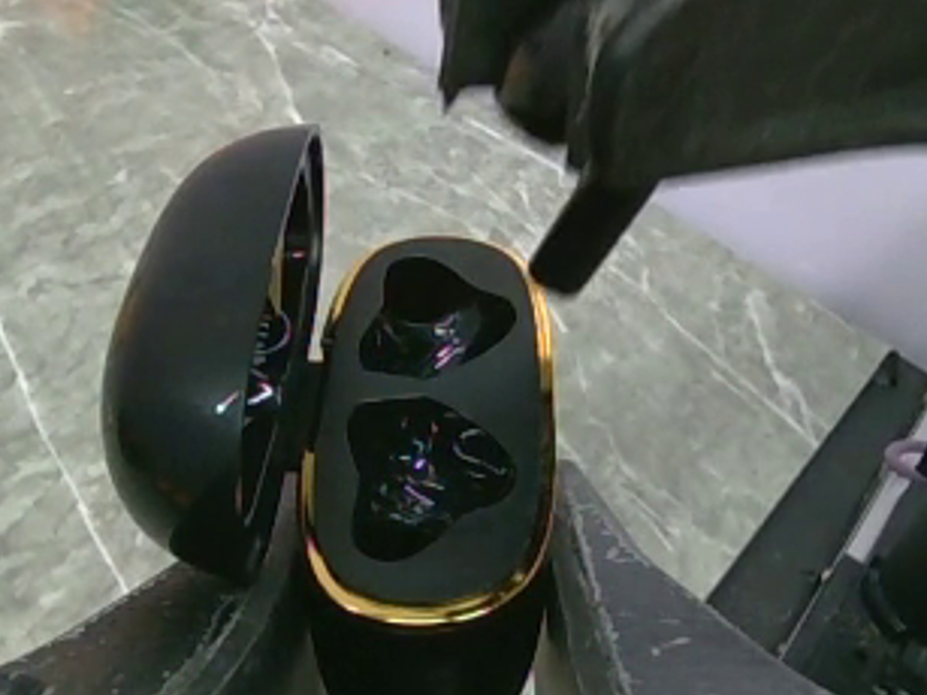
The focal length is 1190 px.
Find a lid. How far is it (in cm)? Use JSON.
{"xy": [206, 400], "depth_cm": 9.2}
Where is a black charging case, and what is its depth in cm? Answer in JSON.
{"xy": [415, 430], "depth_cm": 11.5}
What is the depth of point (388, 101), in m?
0.77
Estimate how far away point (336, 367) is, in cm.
11.9
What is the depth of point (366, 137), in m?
0.72
